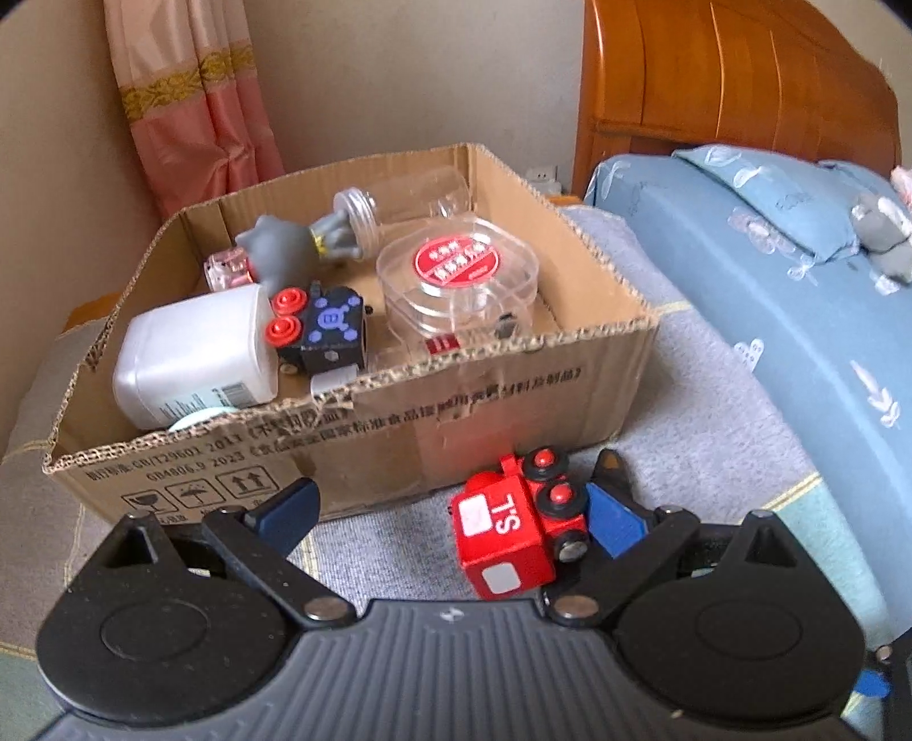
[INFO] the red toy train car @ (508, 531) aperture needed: 0.048 metres
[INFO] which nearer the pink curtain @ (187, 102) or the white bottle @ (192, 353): the white bottle
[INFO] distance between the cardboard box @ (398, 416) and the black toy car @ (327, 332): 0.080 metres
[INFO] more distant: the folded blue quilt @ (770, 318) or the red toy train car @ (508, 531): the folded blue quilt
